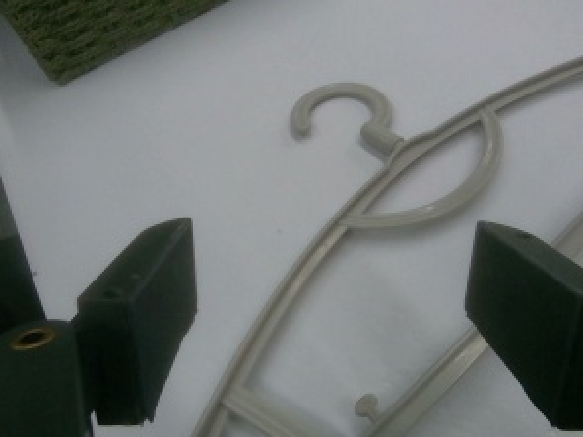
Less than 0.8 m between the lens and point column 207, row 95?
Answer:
Yes
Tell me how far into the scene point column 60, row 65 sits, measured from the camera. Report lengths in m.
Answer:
0.341 m or so.
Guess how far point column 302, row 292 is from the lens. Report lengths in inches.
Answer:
Roughly 8.6 in from the viewpoint.
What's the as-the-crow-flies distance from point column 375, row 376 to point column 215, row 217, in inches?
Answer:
Straight line: 4.9 in.
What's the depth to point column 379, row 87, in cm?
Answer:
29.6 cm or so.
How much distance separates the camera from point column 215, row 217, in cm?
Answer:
Looks like 25.3 cm.
